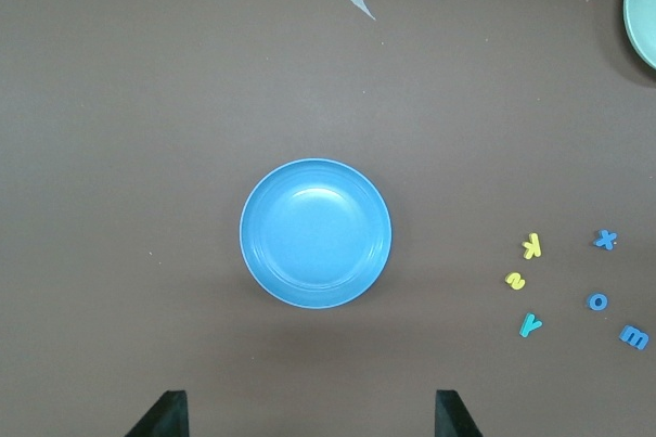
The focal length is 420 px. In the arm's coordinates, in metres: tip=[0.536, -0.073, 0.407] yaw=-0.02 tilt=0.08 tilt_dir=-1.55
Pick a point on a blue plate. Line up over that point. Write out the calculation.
Blue plate: pixel (317, 233)
Spot straight below the gripper: (330, 238)
Offset right in the image ≈ -0.018 m
Offset up in the image ≈ 0.007 m
Image right, in the arm's axes = (cos(yaw), sin(yaw)) = (cos(-0.02), sin(-0.02)) = (1.000, -0.020)
Image up, in the arm's axes = (-sin(yaw), cos(yaw)) = (0.020, 1.000)
Move = offset right · image right + offset up · image up = -0.018 · (1.000, -0.020) + 0.007 · (0.020, 1.000) = (-0.018, 0.007) m
New position = tip + move = (0.536, -0.073) + (-0.018, 0.007) = (0.518, -0.066) m
Distance to move = √((-0.018)² + 0.007²) = 0.019 m
Lined up to begin with (within 0.02 m)? 0.019 < 0.02, so yes
